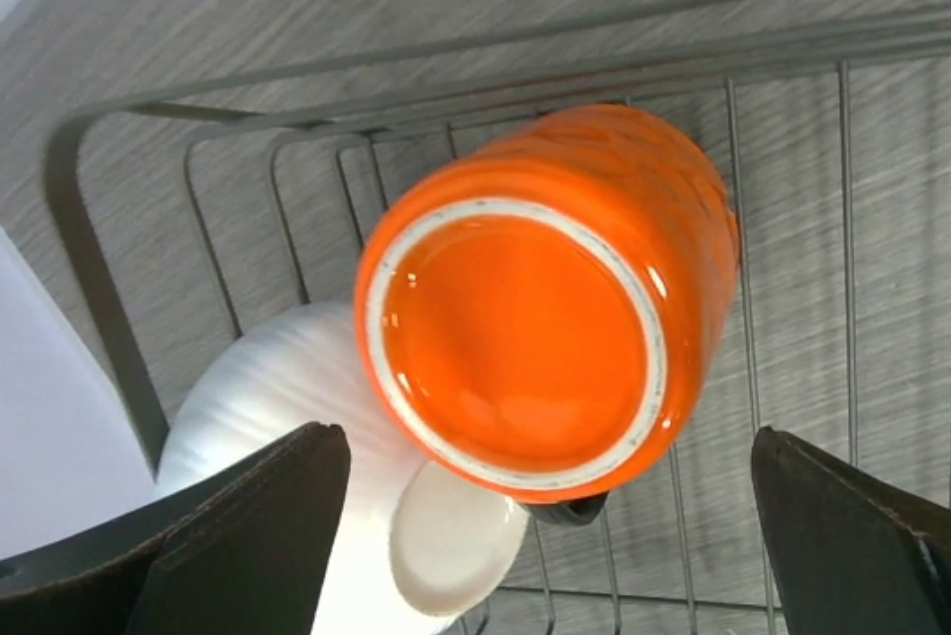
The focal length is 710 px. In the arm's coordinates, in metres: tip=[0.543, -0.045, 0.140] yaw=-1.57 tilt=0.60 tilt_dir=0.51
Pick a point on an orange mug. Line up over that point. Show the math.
Orange mug: at (545, 290)
Going straight down, the gripper lands at: (563, 414)
Gap right in the picture ≈ -0.004 m
Gap up in the picture ≈ 0.029 m
Picture right, in the arm's axes = (cos(yaw), sin(yaw)) = (cos(-1.57), sin(-1.57)) = (0.001, -1.000)
Picture up, in the arm's axes = (-sin(yaw), cos(yaw)) = (1.000, 0.001)
Move = gap right × picture right + gap up × picture up = -0.004 × (0.001, -1.000) + 0.029 × (1.000, 0.001) = (0.029, 0.004) m
Goal = tip + move = (0.543, -0.045) + (0.029, 0.004) = (0.572, -0.041) m
Distance to move = √(0.029² + 0.004²) = 0.029 m
Lined up already (within 0.02 m)? 0.029 ≥ 0.02, so no
